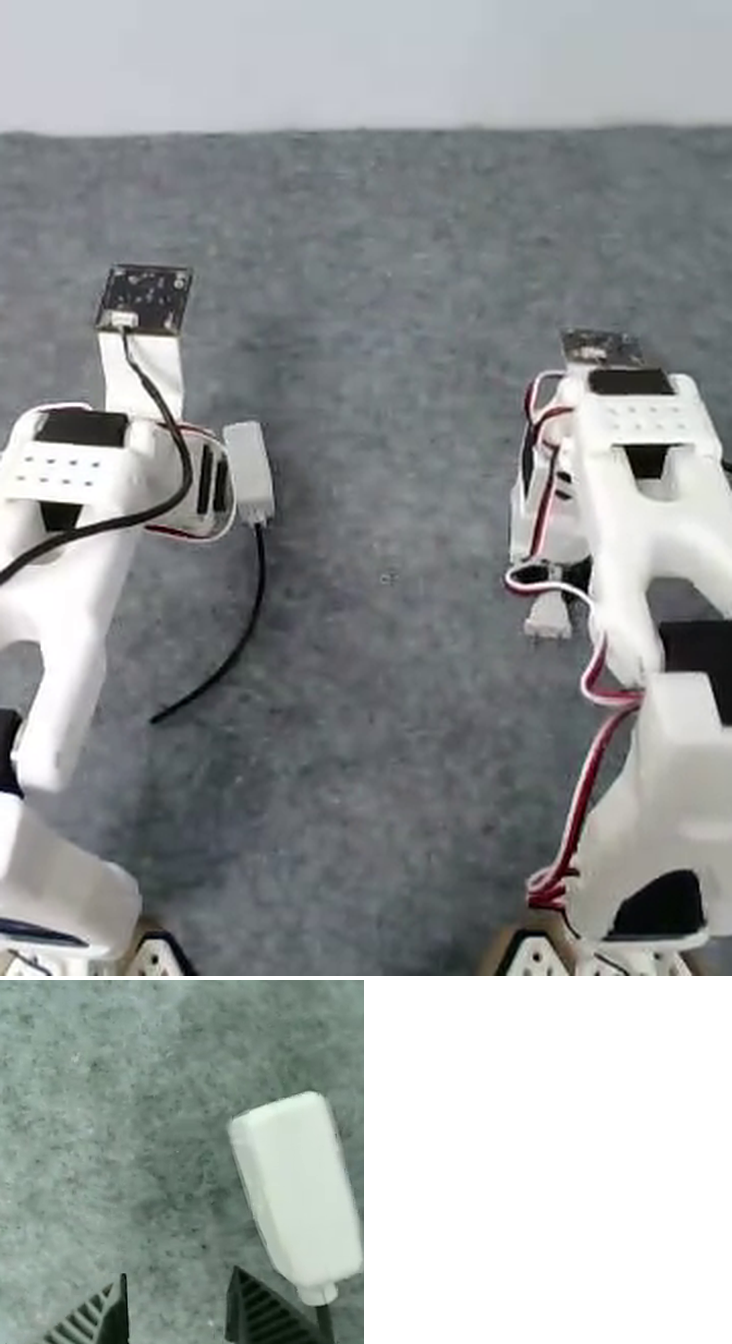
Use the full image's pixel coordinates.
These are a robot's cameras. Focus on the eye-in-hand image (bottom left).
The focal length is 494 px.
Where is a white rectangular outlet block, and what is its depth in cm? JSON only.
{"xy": [299, 1193], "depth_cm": 11.7}
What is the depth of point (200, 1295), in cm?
14.1
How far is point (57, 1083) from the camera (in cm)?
13.6
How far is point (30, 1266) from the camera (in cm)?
13.8
